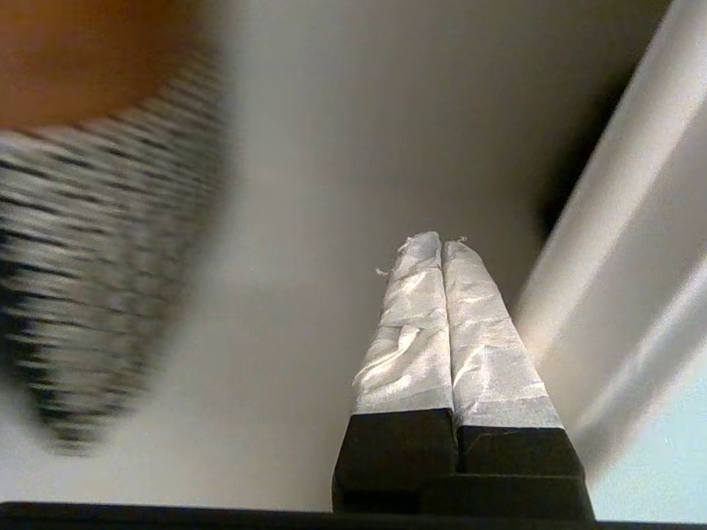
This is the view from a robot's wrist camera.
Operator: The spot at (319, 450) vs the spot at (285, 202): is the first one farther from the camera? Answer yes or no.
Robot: No
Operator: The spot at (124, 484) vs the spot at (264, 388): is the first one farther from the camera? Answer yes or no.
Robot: No
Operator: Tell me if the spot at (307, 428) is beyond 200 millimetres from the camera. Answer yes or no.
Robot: Yes
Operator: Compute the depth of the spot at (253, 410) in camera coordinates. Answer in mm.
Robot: About 392 millimetres
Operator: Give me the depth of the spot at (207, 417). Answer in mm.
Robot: About 380 millimetres
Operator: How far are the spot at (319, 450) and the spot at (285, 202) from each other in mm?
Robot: About 377 millimetres
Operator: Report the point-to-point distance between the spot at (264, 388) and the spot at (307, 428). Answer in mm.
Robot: About 55 millimetres
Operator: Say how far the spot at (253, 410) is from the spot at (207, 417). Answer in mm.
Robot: About 36 millimetres
